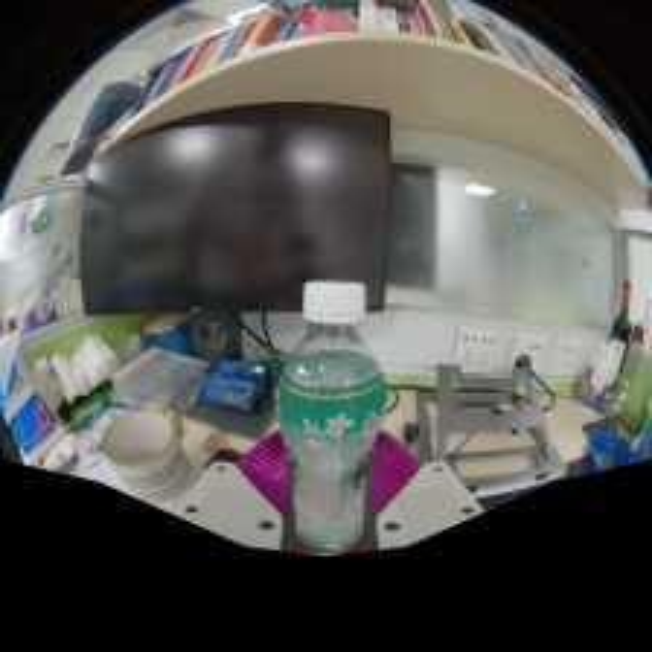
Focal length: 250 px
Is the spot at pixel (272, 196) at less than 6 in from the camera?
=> No
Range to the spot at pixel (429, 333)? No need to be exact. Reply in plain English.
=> The estimated depth of the spot at pixel (429, 333) from the camera is 16 in.
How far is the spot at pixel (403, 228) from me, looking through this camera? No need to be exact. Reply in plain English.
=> The spot at pixel (403, 228) has a depth from the camera of 16 in.
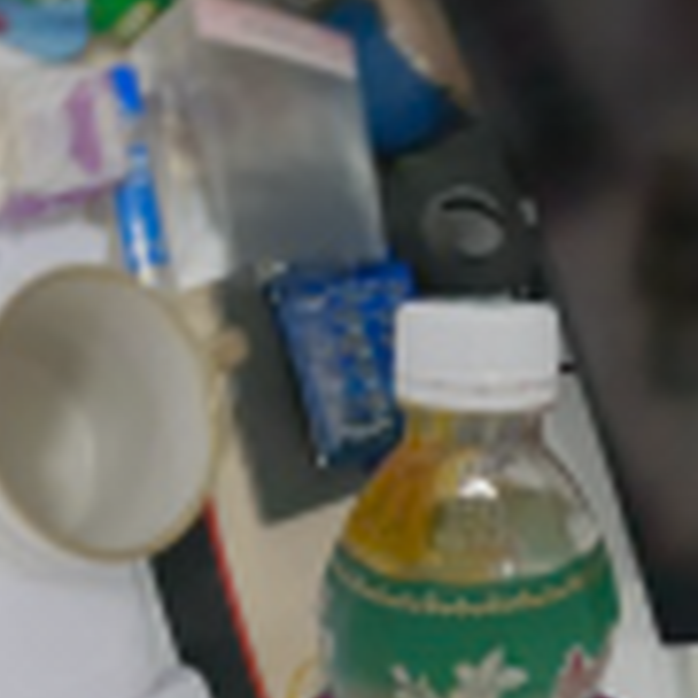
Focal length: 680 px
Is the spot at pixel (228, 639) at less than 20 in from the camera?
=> Yes
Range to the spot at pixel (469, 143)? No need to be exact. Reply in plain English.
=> The estimated depth of the spot at pixel (469, 143) from the camera is 15 in.
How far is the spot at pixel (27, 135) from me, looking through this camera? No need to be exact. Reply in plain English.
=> The spot at pixel (27, 135) has a depth from the camera of 10 in.
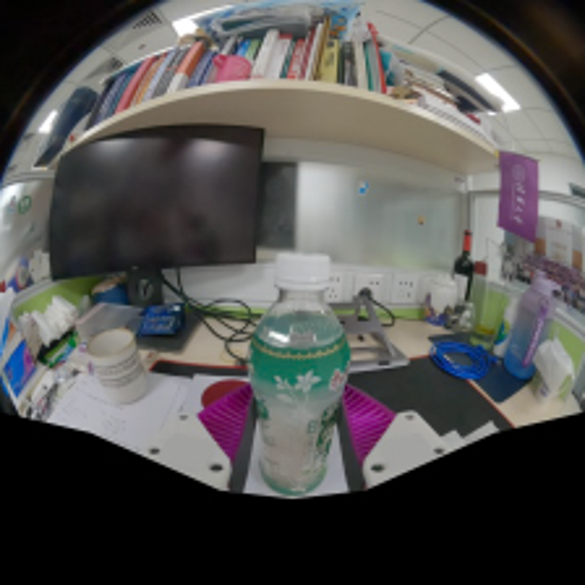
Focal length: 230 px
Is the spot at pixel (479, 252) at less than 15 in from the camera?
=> No
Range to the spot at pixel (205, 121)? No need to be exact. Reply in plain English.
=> The estimated depth of the spot at pixel (205, 121) from the camera is 14 in.
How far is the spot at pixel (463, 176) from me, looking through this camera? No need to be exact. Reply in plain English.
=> The spot at pixel (463, 176) has a depth from the camera of 20 in.
